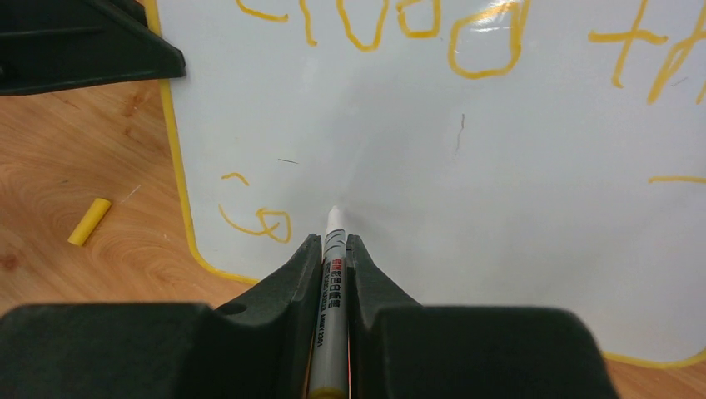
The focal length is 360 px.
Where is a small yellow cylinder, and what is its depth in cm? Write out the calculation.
Pixel: (99, 208)
Edge pixels: (74, 243), (104, 200)
Apparent span = sqrt((104 - 74)**2 + (243 - 200)**2) = 52 px
Actual span ~ 4.1 cm
Depth = focal length * actual span / apparent span = 360 * 4.1 / 52 = 28.4 cm
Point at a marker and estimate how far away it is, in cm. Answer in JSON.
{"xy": [327, 373], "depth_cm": 7.9}
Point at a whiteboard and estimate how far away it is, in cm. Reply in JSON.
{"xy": [462, 128], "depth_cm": 17.2}
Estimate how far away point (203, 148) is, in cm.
20.6
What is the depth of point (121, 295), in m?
0.279
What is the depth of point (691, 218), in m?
0.176
